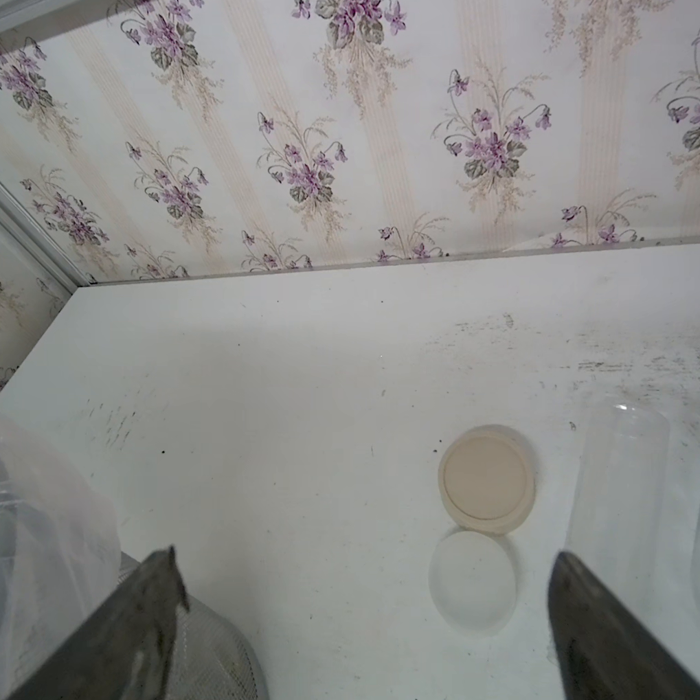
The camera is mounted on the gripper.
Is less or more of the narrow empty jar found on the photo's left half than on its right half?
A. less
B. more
A
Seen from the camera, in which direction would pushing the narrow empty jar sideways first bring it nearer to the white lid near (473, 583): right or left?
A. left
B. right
A
